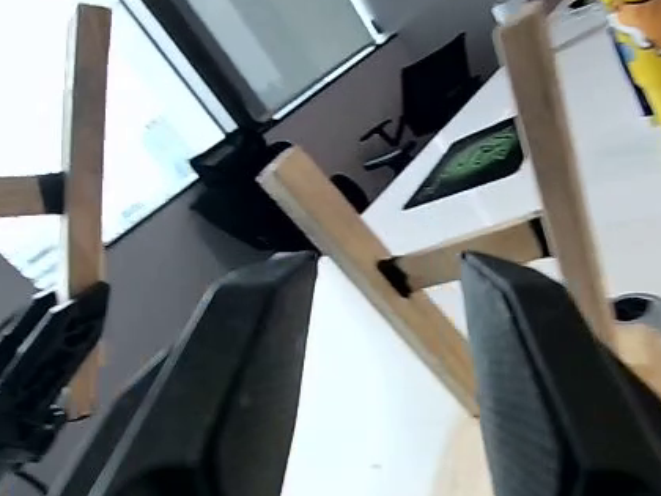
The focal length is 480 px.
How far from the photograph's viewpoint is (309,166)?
0.322 meters

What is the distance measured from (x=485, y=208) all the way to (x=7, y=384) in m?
0.556

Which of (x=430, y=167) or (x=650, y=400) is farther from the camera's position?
(x=430, y=167)

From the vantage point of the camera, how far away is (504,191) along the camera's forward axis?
0.659 metres

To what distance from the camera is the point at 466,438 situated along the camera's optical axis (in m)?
0.308

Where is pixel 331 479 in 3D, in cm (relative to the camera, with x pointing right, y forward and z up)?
(0.1, 39.8, -19.3)

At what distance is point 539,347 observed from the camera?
0.061m

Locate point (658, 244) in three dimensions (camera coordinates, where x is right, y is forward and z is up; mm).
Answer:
(276, 379, 3)

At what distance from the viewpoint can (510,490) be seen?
69 millimetres

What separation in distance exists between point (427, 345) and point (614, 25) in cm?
38.3

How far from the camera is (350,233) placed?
31.8 centimetres

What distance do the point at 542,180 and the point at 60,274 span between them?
0.935 ft

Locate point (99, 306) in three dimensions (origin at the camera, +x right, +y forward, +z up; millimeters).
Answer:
(-140, 308, -36)

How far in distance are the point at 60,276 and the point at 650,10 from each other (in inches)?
20.57

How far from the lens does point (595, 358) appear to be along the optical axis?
0.196 ft

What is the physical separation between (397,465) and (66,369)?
0.236m

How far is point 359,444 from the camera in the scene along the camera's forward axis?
40.8 centimetres

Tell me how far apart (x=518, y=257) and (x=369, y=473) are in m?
0.219

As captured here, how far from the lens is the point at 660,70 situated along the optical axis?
17.32 inches
